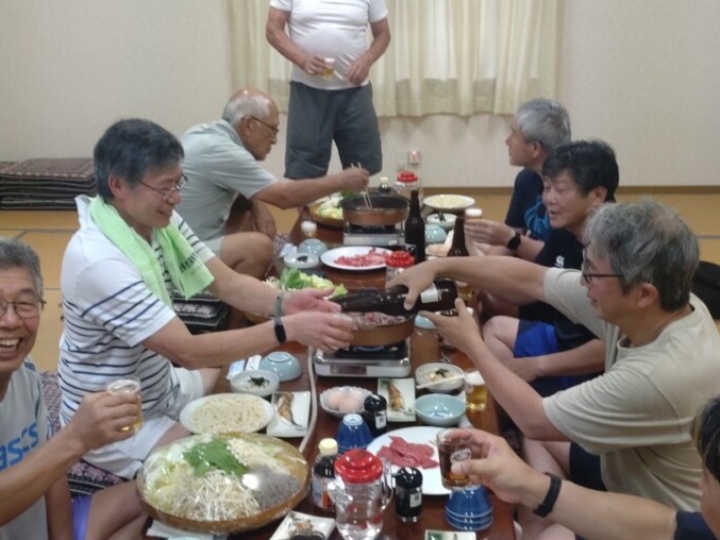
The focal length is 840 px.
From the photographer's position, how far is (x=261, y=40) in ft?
18.9

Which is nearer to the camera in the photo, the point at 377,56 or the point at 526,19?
the point at 377,56

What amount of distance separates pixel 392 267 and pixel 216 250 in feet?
3.29

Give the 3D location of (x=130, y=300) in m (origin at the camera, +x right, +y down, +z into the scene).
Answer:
(-0.55, 0.07, 2.02)

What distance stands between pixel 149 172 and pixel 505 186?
4267mm

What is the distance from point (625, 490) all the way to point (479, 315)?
104 cm

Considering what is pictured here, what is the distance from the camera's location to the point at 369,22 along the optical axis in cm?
465

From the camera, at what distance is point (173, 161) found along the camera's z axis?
86.1 inches

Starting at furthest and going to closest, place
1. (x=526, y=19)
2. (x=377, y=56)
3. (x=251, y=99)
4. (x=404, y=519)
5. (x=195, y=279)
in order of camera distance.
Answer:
(x=526, y=19)
(x=377, y=56)
(x=251, y=99)
(x=195, y=279)
(x=404, y=519)

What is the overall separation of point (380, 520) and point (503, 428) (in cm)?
131

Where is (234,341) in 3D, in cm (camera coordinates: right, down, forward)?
(-31, 18, 209)

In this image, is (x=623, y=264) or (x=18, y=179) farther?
(x=18, y=179)

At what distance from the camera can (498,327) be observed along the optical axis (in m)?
3.11

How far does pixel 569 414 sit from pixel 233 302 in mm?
1138

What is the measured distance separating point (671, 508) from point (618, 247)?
0.56 m

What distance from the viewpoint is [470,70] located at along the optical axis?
5.75m

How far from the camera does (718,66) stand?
572 cm

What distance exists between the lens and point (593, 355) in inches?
97.9

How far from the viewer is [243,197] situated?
398 cm

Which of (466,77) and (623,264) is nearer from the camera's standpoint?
(623,264)

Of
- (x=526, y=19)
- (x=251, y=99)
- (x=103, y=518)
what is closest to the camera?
(x=103, y=518)

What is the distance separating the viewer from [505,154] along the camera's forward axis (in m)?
6.00

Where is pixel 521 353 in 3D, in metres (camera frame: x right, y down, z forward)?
(0.56, 0.29, 2.92)
